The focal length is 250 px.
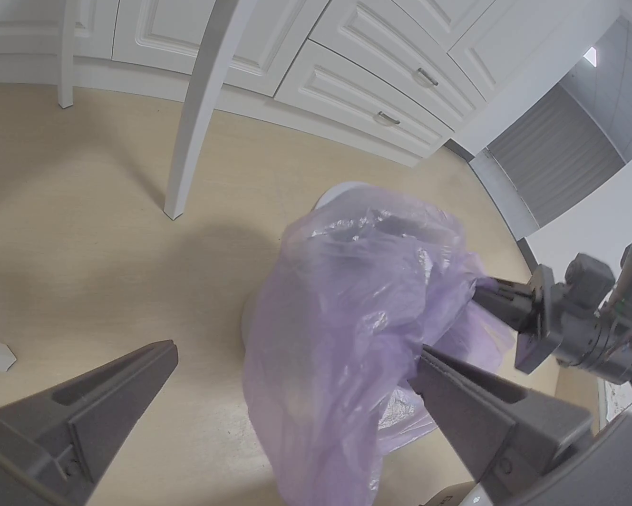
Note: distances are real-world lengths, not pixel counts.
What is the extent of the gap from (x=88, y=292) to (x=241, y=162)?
1.310ft

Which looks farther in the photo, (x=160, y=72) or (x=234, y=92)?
(x=234, y=92)

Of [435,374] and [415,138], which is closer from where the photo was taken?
[435,374]

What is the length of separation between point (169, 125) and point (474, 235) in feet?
4.712

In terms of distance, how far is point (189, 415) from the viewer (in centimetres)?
26.3

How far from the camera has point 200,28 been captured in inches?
13.30

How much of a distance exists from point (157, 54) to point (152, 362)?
595 mm

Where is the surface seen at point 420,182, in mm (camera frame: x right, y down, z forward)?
(491, -316, 1085)

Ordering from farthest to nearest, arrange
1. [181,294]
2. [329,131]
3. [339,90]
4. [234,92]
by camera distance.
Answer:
[329,131] > [339,90] > [234,92] > [181,294]

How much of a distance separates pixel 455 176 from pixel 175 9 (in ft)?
6.044

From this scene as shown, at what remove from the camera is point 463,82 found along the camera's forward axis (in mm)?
660

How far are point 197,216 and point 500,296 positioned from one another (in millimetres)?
435

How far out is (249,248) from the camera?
43.0 centimetres

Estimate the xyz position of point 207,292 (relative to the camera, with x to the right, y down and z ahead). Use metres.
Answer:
(-0.162, 0.063, 0.349)

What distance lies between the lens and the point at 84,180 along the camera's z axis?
0.289 metres

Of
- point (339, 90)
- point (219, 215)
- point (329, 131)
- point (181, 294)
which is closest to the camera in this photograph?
point (181, 294)

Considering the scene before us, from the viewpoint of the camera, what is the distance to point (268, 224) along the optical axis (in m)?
0.479

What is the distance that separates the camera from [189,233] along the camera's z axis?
37.3 cm

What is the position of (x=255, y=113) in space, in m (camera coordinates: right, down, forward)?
(-0.163, -0.387, 0.604)

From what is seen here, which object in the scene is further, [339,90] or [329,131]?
[329,131]

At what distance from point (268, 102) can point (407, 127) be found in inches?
20.63

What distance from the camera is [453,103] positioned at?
0.748 meters

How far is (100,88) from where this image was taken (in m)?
0.355
